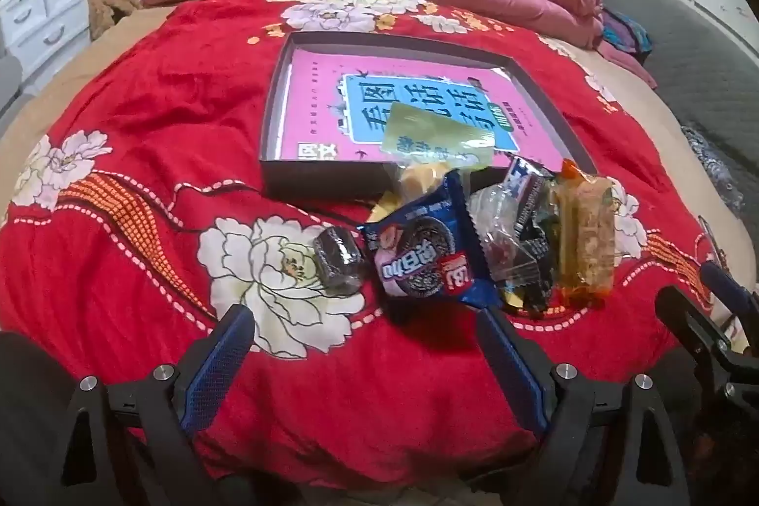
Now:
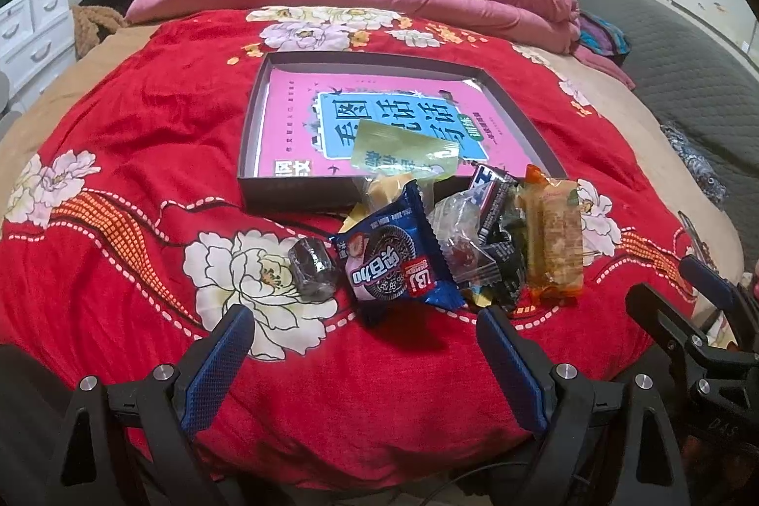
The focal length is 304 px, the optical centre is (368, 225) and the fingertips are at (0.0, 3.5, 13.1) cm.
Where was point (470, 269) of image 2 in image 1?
[507, 267]
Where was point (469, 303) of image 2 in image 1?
[504, 303]
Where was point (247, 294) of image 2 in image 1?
[267, 286]
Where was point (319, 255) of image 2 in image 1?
[347, 246]
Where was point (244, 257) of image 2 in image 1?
[265, 245]
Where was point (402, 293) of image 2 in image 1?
[437, 291]
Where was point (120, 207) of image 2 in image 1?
[132, 190]
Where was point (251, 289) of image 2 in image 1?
[272, 280]
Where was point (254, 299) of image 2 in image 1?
[274, 291]
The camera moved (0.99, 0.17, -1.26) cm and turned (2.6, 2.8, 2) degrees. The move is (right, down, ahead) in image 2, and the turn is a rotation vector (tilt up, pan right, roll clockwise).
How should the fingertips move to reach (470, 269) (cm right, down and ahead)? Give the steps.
In image 1: (507, 267)
Lens distortion: too large to triangulate
Estimated depth ~ 15.9 cm
Right of the camera ~ 5.6 cm
Down from the camera ~ 2.4 cm
From the fingertips = (right, down, depth) - fingertips = (5.6, 2.4, 15.9) - (0.0, 3.5, 13.1) = (5.6, -1.1, 2.8) cm
Is that point where the fingertips would close? no
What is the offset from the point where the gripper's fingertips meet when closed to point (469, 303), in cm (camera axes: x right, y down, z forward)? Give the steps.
In image 1: (504, 303)
Lens distortion: too large to triangulate
Estimated depth ~ 19.2 cm
Right of the camera ~ 6.8 cm
Down from the camera ~ 5.3 cm
From the fingertips = (right, down, depth) - fingertips = (6.8, 5.3, 19.2) - (0.0, 3.5, 13.1) = (6.8, 1.8, 6.1) cm
Is that point where the fingertips would close? no
